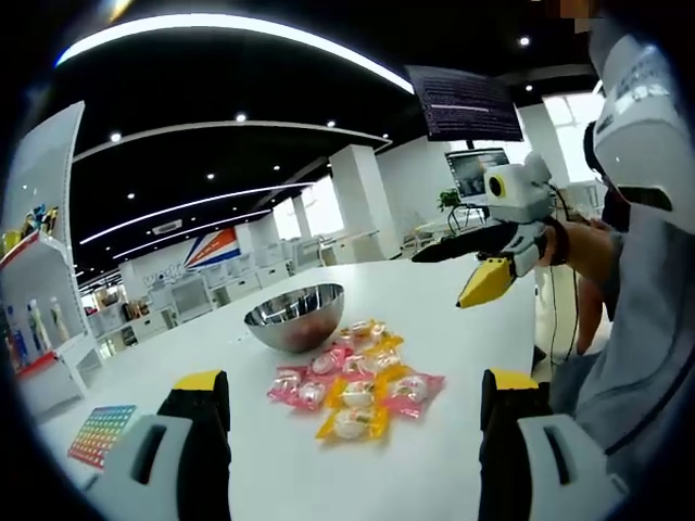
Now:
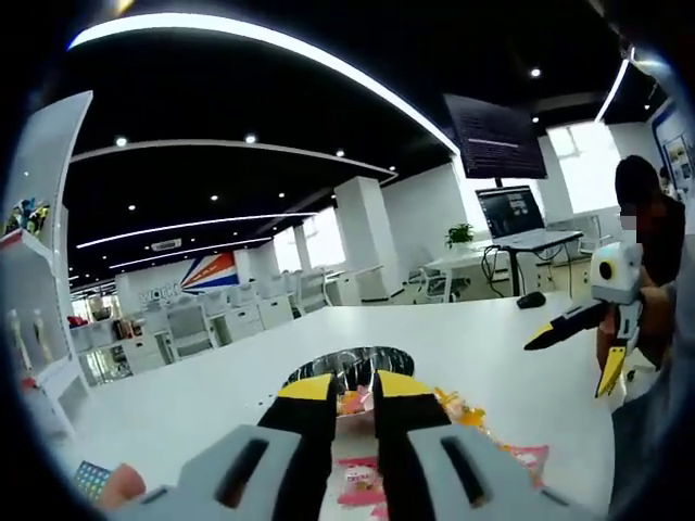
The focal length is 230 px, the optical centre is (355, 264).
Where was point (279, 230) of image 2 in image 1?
[278, 202]
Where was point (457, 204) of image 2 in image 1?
hidden
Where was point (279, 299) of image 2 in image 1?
[277, 266]
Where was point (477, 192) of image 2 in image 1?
[446, 154]
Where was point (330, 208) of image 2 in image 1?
[327, 177]
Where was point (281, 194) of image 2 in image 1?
[276, 167]
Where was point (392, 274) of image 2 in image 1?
[389, 238]
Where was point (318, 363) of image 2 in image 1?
[276, 300]
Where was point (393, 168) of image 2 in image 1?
[386, 136]
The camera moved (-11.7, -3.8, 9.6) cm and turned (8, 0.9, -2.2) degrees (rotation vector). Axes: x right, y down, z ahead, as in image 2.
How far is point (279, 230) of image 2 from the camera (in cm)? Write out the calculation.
Match in image 1: (278, 202)
Lens distortion: small
Without the rotation = (278, 202) rotated by (-8, -0.9, 2.2) degrees = (278, 232)
Shift in y = 232 - 230 = 2 px, too small to triangulate
Depth ~ 587.9 cm
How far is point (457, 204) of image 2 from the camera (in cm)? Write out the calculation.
Match in image 1: hidden, so can't triangulate
Depth ~ 441.1 cm
